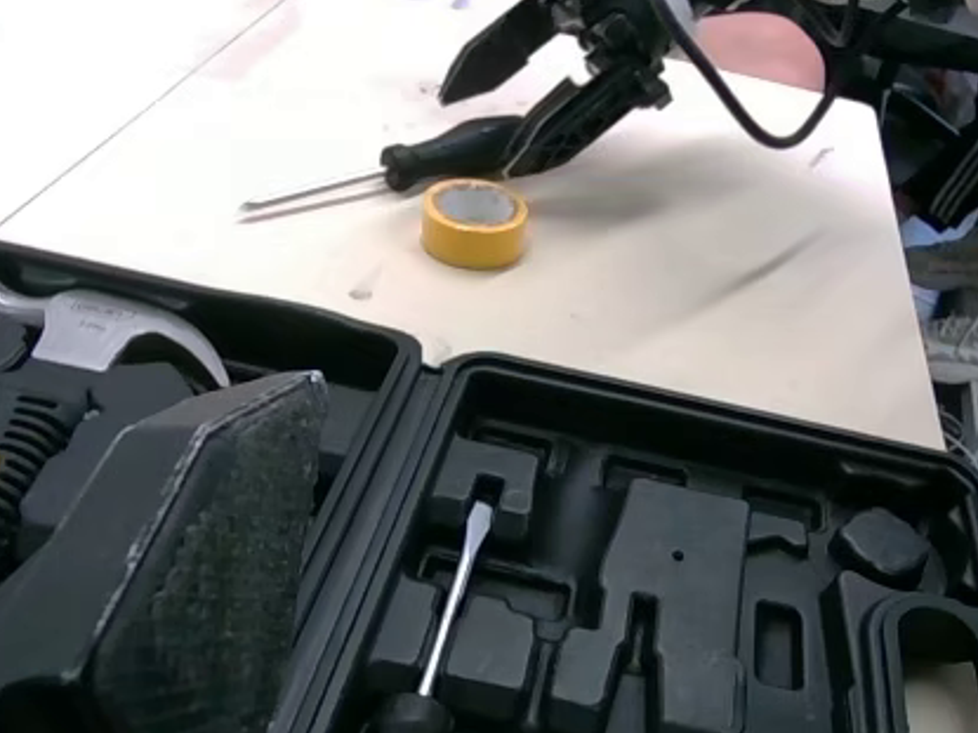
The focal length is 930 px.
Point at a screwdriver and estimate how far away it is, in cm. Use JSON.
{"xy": [470, 149], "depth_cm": 42.6}
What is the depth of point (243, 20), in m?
0.532
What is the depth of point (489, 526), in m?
0.269
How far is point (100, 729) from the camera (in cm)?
5.6
